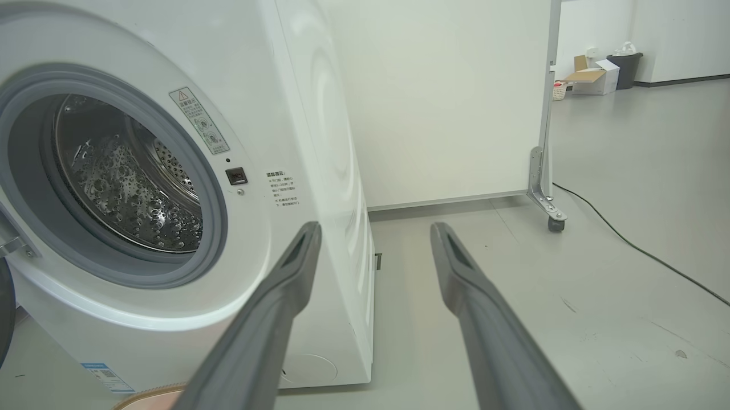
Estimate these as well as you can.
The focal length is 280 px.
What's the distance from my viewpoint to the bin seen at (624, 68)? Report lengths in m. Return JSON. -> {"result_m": 2.183}
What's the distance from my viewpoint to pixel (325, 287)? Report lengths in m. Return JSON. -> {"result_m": 0.388}
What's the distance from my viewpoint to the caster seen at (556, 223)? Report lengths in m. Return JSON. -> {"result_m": 0.809}
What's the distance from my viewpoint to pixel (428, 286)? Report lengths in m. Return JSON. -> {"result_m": 0.726}
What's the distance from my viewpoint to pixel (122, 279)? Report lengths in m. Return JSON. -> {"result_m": 0.418}
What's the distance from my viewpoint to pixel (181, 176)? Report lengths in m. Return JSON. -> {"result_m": 0.708}
